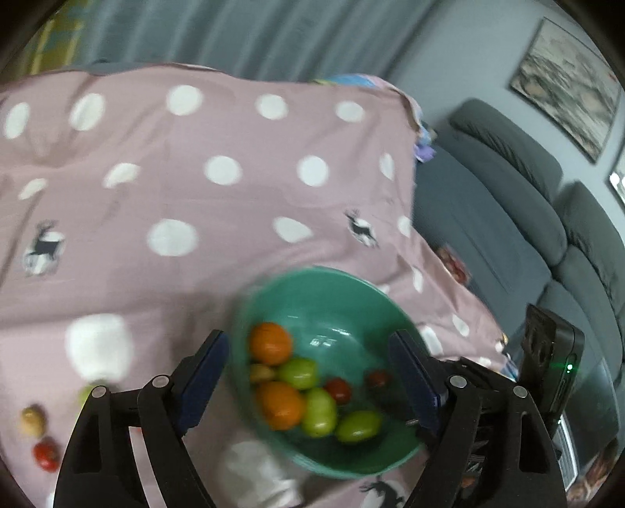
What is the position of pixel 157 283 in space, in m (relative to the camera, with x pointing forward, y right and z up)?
(0.232, -0.173, -0.019)

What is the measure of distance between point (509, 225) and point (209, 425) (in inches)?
35.75

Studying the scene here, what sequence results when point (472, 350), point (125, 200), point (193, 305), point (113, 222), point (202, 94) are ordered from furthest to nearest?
point (472, 350), point (202, 94), point (125, 200), point (113, 222), point (193, 305)

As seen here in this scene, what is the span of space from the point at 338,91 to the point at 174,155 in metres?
0.427

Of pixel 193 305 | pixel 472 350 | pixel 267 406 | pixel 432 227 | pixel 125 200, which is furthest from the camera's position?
pixel 432 227

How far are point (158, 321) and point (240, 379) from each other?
0.105m

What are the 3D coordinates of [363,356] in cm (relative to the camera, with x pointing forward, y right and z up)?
(28.6, 6.7, -11.3)

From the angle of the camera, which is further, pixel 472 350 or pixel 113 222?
pixel 472 350

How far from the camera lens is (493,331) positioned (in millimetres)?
507

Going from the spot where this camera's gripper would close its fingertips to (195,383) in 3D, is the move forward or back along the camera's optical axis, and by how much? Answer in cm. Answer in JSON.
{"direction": "back", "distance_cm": 5.7}

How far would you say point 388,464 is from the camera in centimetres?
13.4

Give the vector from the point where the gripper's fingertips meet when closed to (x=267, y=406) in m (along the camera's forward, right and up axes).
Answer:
(0.038, -0.035, -0.078)

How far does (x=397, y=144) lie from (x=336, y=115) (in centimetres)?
17.1

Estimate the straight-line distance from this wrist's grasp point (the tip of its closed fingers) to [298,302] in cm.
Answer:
13.1

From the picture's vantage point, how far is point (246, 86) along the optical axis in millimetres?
409

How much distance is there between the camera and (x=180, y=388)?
0.067 meters

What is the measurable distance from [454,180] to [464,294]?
1.274 ft

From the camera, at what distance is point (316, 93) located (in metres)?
0.483

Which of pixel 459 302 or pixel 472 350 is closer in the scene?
pixel 472 350

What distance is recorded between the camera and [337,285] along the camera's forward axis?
0.885 ft

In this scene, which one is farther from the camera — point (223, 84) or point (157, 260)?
point (223, 84)

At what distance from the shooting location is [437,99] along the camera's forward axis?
35.00 inches

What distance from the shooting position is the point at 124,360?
0.158m

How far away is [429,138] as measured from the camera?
672 millimetres

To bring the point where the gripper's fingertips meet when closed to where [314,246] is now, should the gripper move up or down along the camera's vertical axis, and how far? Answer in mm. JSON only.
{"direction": "up", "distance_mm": 68}

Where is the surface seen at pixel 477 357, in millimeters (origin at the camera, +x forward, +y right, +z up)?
(389, 350, -189)

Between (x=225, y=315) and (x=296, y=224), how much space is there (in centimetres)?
24.4
